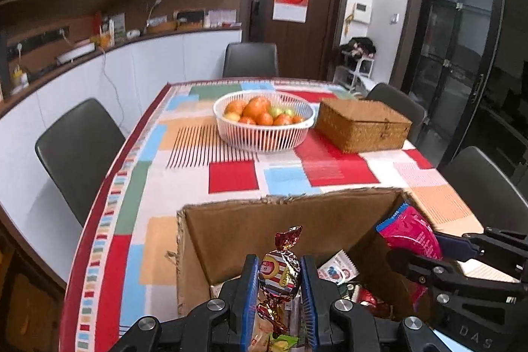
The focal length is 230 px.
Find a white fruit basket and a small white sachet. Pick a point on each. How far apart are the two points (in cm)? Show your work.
White fruit basket: at (264, 136), depth ≈ 48.0 cm
Small white sachet: at (337, 269), depth ≈ 27.6 cm
Offset across the image ≈ 24.9 cm
Depth offset = 48.0 - 27.6 = 20.4 cm
Distance = sqrt(offset across the image^2 + depth offset^2) = sqrt(24.9^2 + 20.4^2) = 32.2 cm
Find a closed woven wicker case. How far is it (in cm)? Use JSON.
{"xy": [363, 130], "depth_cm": 52.3}
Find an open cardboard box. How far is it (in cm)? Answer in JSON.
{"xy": [244, 226], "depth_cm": 21.4}
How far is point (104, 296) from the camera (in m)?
0.243
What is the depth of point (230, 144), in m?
0.525
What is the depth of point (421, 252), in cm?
13.3
